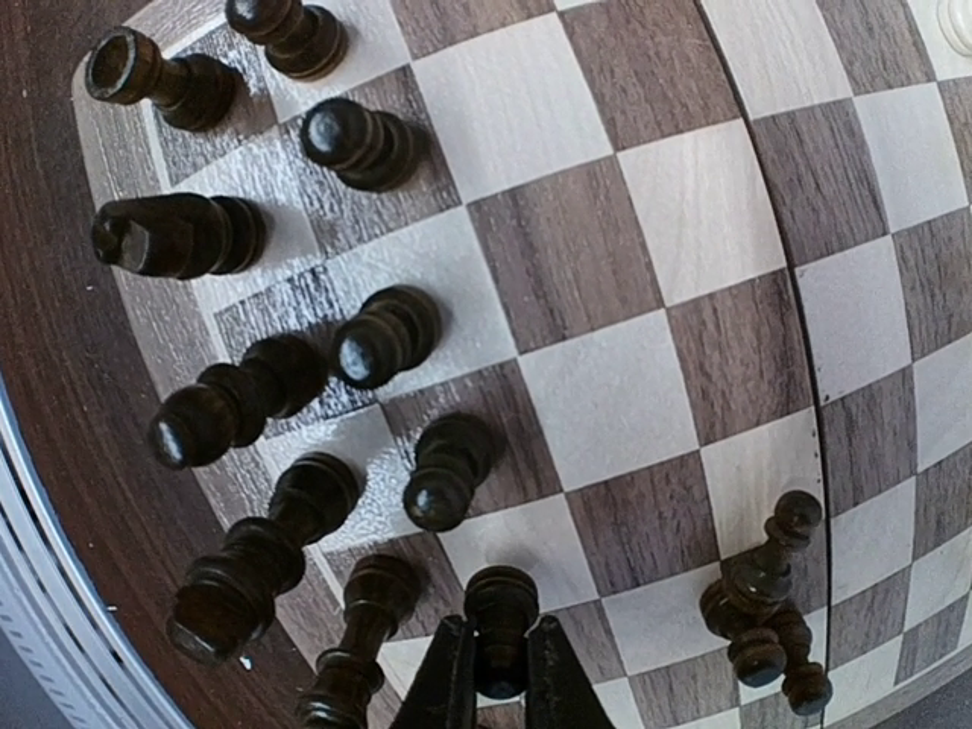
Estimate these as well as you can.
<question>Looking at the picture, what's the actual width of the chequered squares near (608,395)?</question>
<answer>3.0 cm.</answer>
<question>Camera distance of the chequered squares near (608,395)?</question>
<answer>9.9 cm.</answer>
